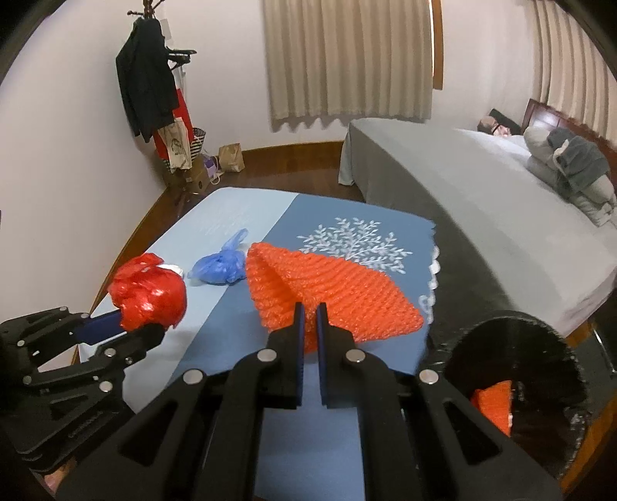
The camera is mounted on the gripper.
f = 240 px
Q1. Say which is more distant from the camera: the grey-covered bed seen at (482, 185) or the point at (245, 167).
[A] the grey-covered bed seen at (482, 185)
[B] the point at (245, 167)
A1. B

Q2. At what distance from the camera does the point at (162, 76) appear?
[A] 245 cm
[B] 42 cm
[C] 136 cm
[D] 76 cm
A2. D

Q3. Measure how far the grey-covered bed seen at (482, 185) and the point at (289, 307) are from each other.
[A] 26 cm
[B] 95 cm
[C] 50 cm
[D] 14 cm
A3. B

